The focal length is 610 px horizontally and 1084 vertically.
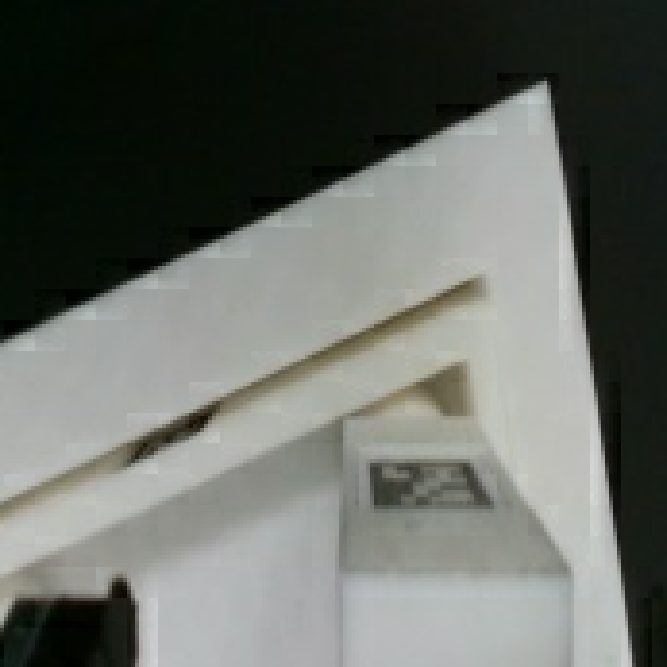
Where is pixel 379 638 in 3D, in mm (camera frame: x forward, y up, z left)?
(79, -22, -6)

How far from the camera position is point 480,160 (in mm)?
135

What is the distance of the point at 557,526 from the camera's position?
5.45 inches

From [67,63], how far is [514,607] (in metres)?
0.143

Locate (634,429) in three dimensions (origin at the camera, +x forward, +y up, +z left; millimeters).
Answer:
(165, -15, -82)

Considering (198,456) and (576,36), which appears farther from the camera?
(576,36)

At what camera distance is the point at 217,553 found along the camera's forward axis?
0.170 metres

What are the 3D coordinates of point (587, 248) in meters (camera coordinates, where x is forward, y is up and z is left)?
(0.163, 0.013, -0.069)

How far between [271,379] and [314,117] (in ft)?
0.153

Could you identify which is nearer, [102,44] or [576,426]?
[576,426]

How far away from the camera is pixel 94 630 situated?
0.257 feet

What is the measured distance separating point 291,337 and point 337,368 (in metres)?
0.011

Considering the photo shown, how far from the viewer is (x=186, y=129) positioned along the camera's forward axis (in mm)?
166

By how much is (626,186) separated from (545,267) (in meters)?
0.043

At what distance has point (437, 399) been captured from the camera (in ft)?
0.473

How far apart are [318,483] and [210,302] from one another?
0.149 feet

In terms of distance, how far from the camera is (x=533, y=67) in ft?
0.529

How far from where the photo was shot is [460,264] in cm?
13.6

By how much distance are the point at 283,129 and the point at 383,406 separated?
0.053m

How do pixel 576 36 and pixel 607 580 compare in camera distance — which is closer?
pixel 607 580

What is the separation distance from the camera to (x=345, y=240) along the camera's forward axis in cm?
13.7
